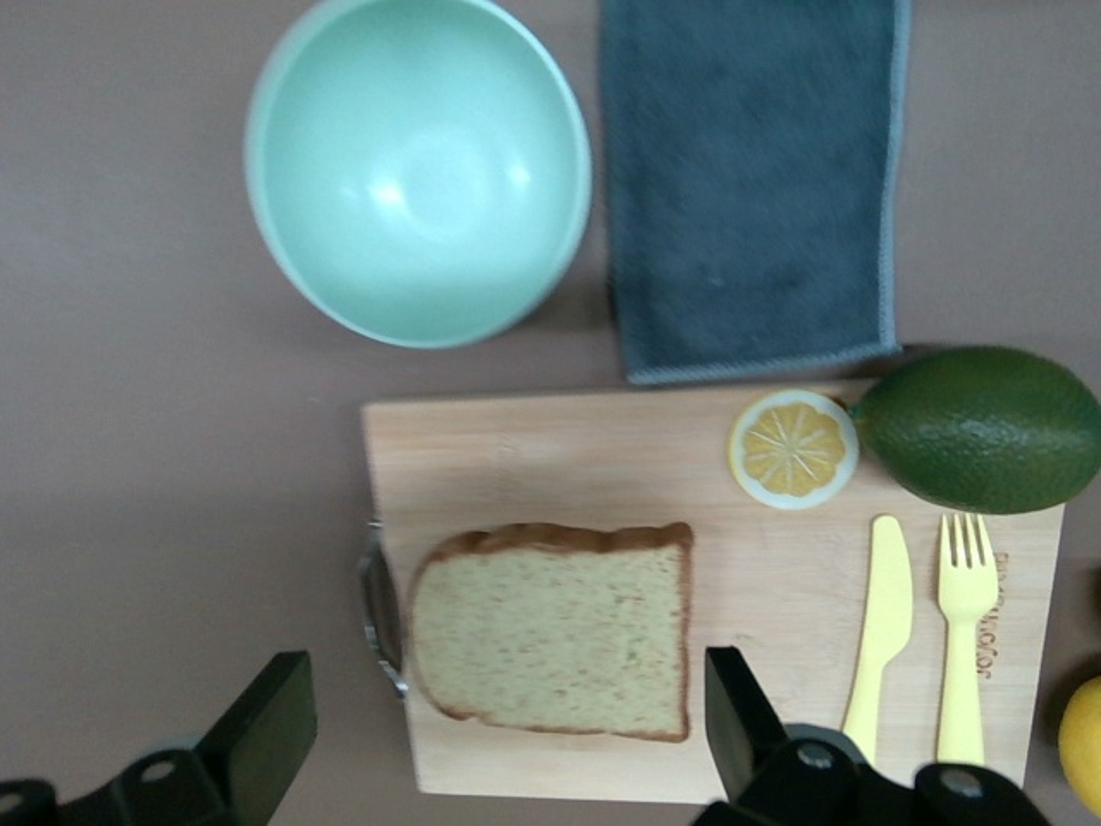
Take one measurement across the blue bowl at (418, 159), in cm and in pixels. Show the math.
True size: about 13.6 cm
Edge pixels: (246, 173), (590, 173)
Apparent size = 590 - 246 = 344 px
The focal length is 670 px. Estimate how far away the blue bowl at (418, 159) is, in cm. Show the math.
Distance from the camera = focal length * true size / apparent size = 670 * 13.6 / 344 = 26.5 cm
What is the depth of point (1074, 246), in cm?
28.3
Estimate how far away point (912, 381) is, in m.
0.254
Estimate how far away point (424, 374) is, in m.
0.333
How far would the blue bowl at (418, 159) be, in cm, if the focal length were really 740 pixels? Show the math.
Distance from the camera = focal length * true size / apparent size = 740 * 13.6 / 344 = 29.3 cm
